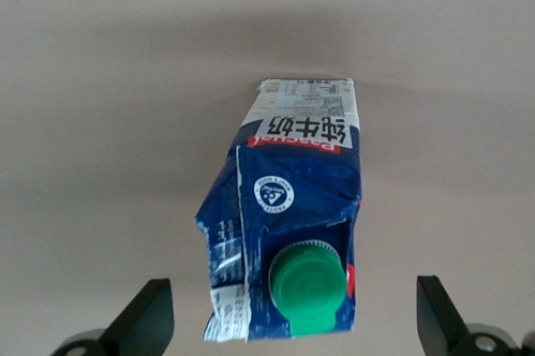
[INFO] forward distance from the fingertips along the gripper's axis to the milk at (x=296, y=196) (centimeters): 1.5
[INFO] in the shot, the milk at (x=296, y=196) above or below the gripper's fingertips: above
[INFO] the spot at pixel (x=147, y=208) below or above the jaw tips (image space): above
